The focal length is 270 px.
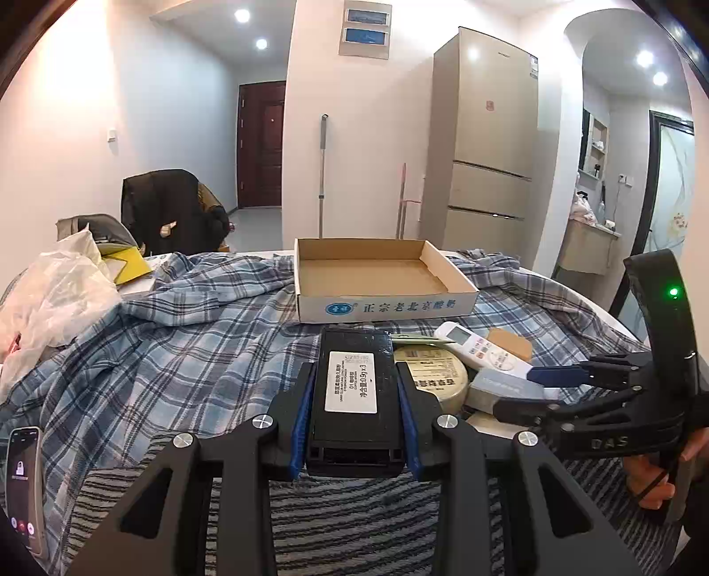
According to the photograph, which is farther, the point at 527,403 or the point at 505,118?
the point at 505,118

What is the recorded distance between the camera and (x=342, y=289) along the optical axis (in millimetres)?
388

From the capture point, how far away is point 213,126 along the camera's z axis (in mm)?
2626

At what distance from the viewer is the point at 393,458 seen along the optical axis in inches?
3.09

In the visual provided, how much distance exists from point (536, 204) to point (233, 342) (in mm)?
1922

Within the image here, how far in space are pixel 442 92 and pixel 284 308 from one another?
157.9cm

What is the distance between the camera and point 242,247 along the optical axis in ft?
8.329

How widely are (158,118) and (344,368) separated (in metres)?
2.713

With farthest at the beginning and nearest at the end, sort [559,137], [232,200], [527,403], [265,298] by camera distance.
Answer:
1. [232,200]
2. [559,137]
3. [265,298]
4. [527,403]

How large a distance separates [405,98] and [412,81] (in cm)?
14.2

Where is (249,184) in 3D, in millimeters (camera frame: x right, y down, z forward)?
(-1692, -1842, 3893)

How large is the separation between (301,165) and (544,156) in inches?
63.43

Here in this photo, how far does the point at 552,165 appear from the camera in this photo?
123.7cm

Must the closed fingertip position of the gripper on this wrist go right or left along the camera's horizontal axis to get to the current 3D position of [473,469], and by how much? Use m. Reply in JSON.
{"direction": "right", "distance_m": 0.030}

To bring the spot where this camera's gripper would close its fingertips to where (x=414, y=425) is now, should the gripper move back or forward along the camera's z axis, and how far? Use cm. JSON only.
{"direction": "back", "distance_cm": 5.4}

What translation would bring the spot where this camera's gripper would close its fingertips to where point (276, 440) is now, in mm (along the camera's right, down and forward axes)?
(-23, 7, -61)

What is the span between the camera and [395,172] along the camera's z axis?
1614mm

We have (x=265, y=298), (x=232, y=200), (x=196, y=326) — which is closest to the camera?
(x=196, y=326)

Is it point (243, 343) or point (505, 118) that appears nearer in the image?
point (243, 343)

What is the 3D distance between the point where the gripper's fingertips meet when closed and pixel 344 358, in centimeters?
2.1

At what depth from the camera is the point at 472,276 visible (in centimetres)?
44.8

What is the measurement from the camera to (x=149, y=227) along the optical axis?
3.620ft

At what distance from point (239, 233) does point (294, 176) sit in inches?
64.23

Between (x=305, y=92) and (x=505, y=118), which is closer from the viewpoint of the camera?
(x=505, y=118)

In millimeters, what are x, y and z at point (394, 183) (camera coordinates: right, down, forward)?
(263, -752, 1650)

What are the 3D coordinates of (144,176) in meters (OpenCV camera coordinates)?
(-1.115, -0.653, 1.019)

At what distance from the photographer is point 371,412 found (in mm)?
91
